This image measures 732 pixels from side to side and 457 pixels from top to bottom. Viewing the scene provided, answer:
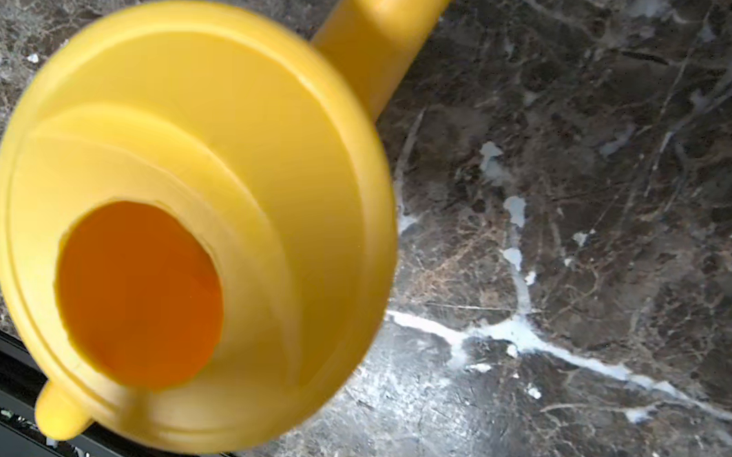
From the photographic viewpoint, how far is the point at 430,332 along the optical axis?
223 mm

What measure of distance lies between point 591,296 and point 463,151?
79 mm

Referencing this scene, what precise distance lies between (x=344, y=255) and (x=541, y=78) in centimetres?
15.0

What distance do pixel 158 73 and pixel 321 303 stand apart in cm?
5.5

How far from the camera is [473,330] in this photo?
22.4cm

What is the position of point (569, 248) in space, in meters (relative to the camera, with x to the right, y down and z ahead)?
(0.083, 0.007, 0.219)

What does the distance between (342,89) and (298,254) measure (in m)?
0.032

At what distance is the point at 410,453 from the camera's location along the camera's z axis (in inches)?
9.12

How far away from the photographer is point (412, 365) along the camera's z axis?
226 millimetres

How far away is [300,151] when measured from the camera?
0.296ft

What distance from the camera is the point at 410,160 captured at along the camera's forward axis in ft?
0.697

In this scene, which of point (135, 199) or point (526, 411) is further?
point (526, 411)

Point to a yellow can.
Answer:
(190, 133)

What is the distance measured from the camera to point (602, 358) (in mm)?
226

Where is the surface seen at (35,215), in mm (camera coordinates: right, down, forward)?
(-75, -3, 92)

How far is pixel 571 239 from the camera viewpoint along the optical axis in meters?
0.218

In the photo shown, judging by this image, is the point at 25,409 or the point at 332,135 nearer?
the point at 332,135
